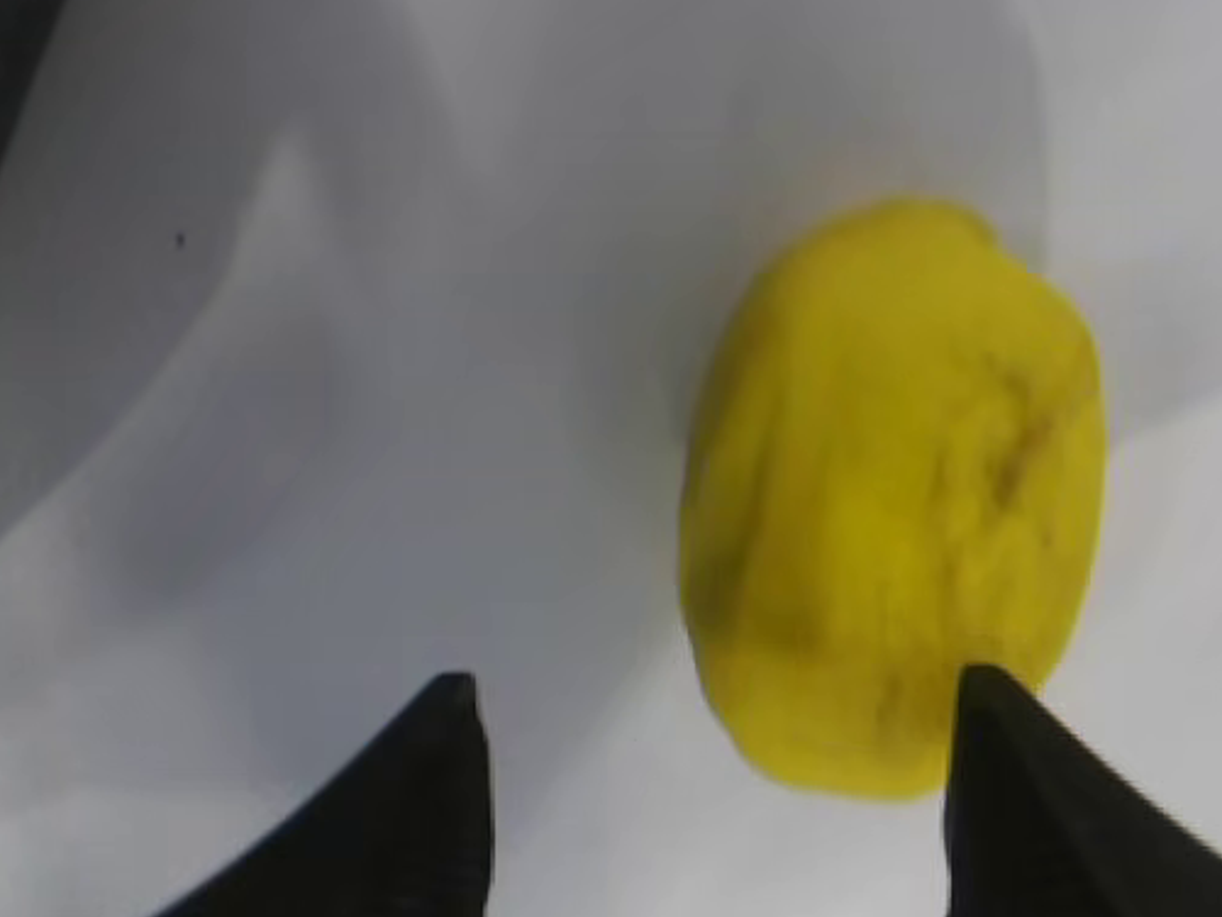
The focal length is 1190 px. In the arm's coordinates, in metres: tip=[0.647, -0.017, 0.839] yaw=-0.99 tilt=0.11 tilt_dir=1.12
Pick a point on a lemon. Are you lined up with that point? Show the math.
Lemon: at (891, 530)
Going straight down, the gripper lands at: (712, 700)
Gap right in the picture ≈ 0.018 m
Gap up in the picture ≈ 0.022 m
Picture right, in the arm's axes = (cos(yaw), sin(yaw)) = (cos(-0.99), sin(-0.99)) = (0.549, -0.836)
Picture up, in the arm's axes = (-sin(yaw), cos(yaw)) = (0.836, 0.549)
Move = gap right * picture right + gap up * picture up = 0.018 * (0.549, -0.836) + 0.022 * (0.836, 0.549) = (0.028, -0.003) m
Goal = tip + move = (0.647, -0.017) + (0.028, -0.003) = (0.675, -0.020) m
Length of the move = sqrt(0.028^2 + (-0.003)^2) = 0.028 m
Lined up (within 0.02 m)? 0.028 >= 0.02, so no
